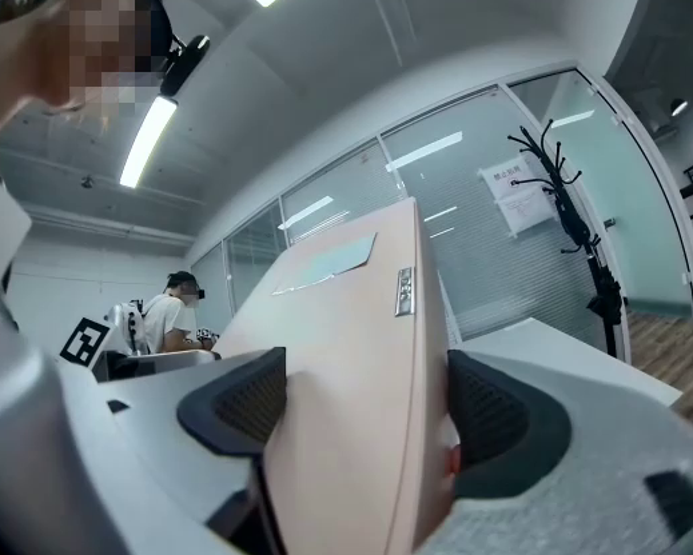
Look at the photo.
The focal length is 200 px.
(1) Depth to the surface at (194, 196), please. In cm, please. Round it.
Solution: The depth is 268 cm.
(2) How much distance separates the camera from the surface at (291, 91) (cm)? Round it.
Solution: It's roughly 163 cm from the lens.
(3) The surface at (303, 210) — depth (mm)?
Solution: Estimated at 1663 mm.
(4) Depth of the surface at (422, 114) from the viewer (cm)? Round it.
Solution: 112 cm, roughly.
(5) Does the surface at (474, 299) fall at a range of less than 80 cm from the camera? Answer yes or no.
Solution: no
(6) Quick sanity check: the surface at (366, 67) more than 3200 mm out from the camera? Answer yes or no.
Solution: no
